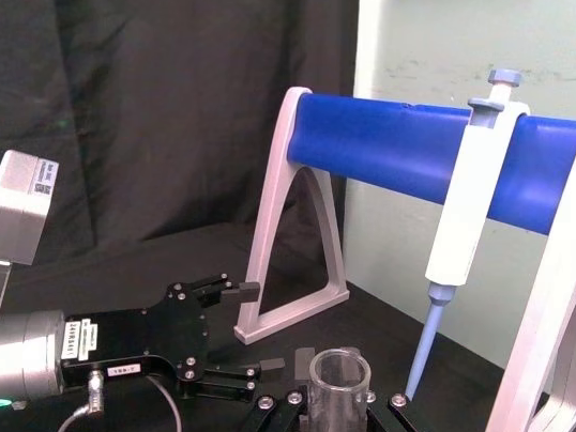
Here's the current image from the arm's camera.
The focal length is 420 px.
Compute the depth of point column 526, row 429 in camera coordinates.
26.2 centimeters
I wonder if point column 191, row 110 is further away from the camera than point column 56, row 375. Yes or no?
yes
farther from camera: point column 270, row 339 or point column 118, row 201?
point column 118, row 201
